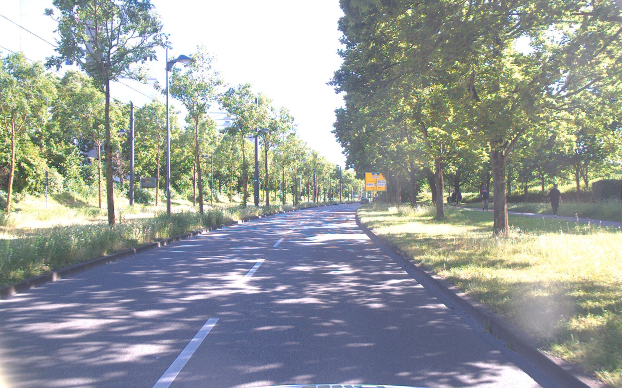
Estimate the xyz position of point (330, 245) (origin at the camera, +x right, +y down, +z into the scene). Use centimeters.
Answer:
(44, 156, 1558)

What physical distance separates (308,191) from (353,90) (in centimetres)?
5999

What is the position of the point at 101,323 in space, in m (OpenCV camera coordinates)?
(-2.56, 1.50, 6.23)

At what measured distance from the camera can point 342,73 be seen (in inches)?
752

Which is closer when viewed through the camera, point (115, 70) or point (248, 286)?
point (248, 286)

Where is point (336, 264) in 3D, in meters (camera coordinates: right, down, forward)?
(0.45, 1.54, 11.38)

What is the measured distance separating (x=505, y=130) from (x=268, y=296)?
1101cm

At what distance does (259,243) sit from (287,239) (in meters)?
1.63

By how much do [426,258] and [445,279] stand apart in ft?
8.17

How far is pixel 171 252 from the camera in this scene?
13.6 meters

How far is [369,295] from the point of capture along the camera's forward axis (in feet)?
26.5

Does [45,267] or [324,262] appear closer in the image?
[45,267]

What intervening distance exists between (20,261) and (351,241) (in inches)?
406

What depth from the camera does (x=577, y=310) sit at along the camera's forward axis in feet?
20.3

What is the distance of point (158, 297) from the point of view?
767 centimetres

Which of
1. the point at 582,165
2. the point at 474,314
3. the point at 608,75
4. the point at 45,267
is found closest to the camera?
the point at 474,314

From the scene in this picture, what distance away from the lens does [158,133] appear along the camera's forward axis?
4442 cm

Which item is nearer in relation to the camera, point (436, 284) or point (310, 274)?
point (436, 284)

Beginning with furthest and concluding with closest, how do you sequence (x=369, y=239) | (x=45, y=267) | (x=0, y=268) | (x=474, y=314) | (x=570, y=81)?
(x=369, y=239), (x=570, y=81), (x=45, y=267), (x=0, y=268), (x=474, y=314)

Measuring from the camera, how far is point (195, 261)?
468 inches

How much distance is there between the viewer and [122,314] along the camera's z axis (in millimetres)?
6666

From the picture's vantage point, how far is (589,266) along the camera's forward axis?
9.49 metres

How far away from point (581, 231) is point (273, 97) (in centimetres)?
3166
